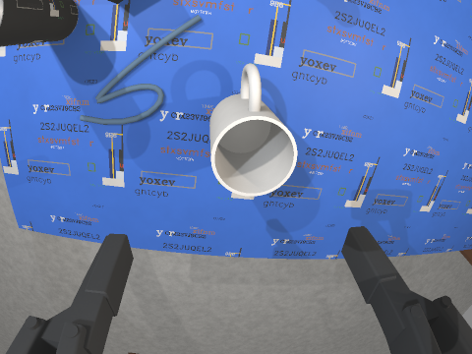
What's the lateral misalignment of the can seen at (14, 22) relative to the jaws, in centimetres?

15.5 cm left.

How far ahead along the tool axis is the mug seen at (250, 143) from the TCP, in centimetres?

20.5 cm.

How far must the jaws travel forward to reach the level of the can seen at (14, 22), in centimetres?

9.3 cm.

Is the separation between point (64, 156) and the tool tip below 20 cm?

Nope.

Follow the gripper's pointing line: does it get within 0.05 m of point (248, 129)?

Yep.

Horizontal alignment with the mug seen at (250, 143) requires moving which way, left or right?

Right.

